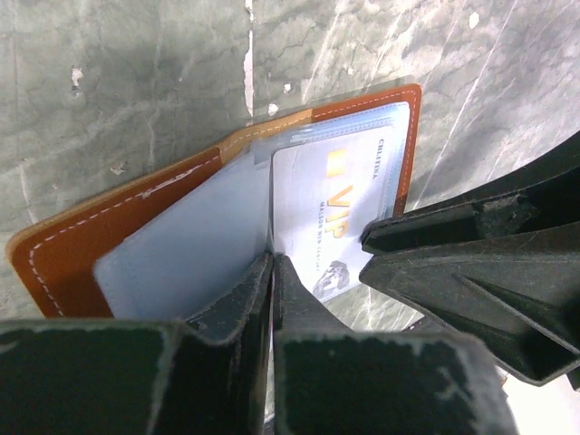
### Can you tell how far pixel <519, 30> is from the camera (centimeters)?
Roughly 18.5 centimeters

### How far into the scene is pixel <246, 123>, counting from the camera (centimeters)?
Roughly 11.9 centimeters

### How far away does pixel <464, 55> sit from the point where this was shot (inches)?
Roughly 6.7 inches

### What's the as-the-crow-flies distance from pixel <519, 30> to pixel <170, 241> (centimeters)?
Roughly 20.5 centimeters

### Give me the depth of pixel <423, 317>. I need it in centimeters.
Roughly 30.5 centimeters

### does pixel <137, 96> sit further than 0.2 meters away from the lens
No

